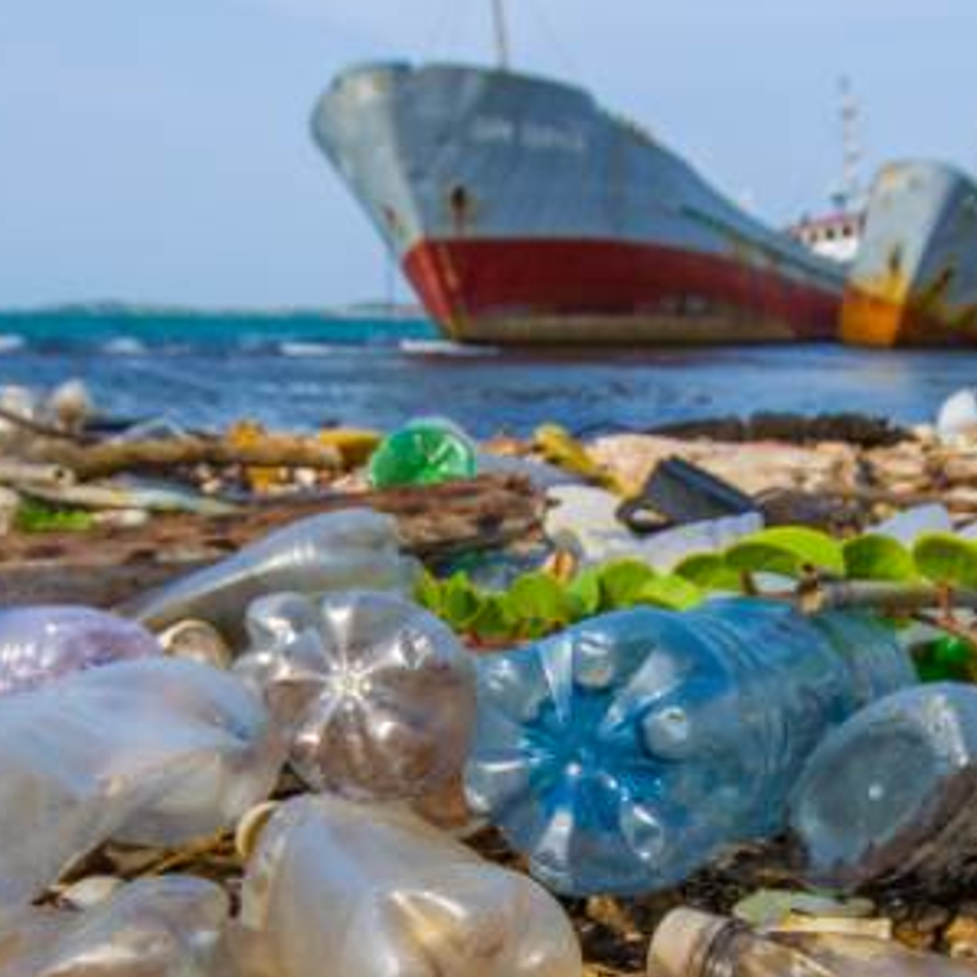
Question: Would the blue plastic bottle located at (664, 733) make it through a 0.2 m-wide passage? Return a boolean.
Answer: true

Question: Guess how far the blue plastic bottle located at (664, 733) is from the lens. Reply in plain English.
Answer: The distance between the lens and the blue plastic bottle located at (664, 733) is 22.0 in.

